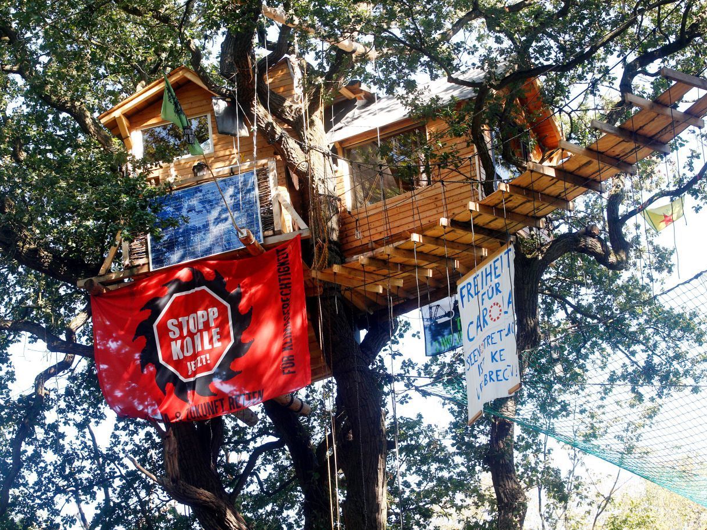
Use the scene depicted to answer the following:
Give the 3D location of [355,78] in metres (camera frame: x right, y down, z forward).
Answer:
(0.04, -3.32, 15.73)

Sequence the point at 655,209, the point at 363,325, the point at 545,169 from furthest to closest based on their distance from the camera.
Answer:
1. the point at 363,325
2. the point at 655,209
3. the point at 545,169

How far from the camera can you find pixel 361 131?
1608 centimetres

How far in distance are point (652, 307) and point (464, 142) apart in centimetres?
467

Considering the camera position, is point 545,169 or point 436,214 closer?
point 545,169

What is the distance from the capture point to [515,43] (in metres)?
13.6

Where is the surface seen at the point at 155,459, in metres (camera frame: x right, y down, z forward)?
(-3.97, 3.88, 17.72)

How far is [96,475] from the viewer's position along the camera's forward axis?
17.8 m

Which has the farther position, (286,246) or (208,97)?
(208,97)

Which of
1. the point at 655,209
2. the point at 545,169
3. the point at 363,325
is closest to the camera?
the point at 545,169

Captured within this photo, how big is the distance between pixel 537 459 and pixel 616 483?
18.3 ft

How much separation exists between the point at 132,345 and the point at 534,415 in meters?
6.45

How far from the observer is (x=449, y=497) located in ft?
54.6

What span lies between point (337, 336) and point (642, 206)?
206 inches

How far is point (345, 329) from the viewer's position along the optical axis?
14.7 m

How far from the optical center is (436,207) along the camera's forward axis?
47.3 feet

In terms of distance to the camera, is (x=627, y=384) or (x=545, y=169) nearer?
(x=545, y=169)

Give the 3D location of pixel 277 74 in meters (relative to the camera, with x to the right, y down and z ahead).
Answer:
(-1.48, -3.69, 17.15)

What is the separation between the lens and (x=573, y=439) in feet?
37.9

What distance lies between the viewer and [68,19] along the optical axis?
48.4ft

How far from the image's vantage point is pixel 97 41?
1619 cm

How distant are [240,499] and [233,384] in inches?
221

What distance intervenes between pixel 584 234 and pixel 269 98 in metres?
5.79
